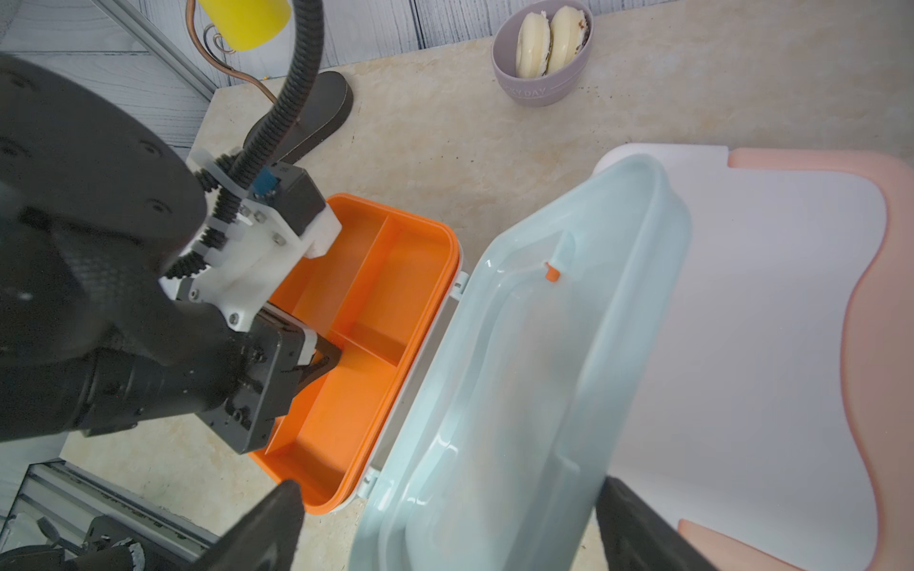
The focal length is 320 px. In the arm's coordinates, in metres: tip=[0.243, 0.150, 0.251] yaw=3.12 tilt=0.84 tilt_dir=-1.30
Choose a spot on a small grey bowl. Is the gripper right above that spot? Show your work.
Small grey bowl: pixel (538, 92)
Spot straight below the gripper: (530, 438)
Error right in the image ≈ 0.039 m
Error up in the image ≈ 0.353 m
Image right, in the arm's axes = (cos(yaw), sin(yaw)) = (cos(3.12), sin(3.12)) = (-1.000, 0.022)
Image up, in the arm's axes = (-sin(yaw), cos(yaw)) = (-0.022, -1.000)
Move = error right · image right + error up · image up = 0.039 · (-1.000, 0.022) + 0.353 · (-0.022, -1.000) = (-0.047, -0.352) m
Target = tip + move = (0.243, 0.150) + (-0.047, -0.352) = (0.196, -0.202) m
Length of the move = √((-0.047)² + (-0.352)²) = 0.355 m
Lined up (within 0.02 m)? 0.355 ≥ 0.02, so no
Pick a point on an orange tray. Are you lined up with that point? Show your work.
Orange tray: pixel (369, 292)
Spot straight below the gripper: (530, 438)
Error right in the image ≈ -0.120 m
Error up in the image ≈ 0.114 m
Image right, in the arm's axes = (cos(yaw), sin(yaw)) = (cos(3.12), sin(3.12)) = (-1.000, 0.022)
Image up, in the arm's axes = (-sin(yaw), cos(yaw)) = (-0.022, -1.000)
Move = error right · image right + error up · image up = -0.120 · (-1.000, 0.022) + 0.114 · (-0.022, -1.000) = (0.117, -0.117) m
Target = tip + move = (0.243, 0.150) + (0.117, -0.117) = (0.360, 0.033) m
Length of the move = √(0.117² + (-0.117)²) = 0.165 m
Lined up (within 0.02 m)? 0.165 ≥ 0.02, so no
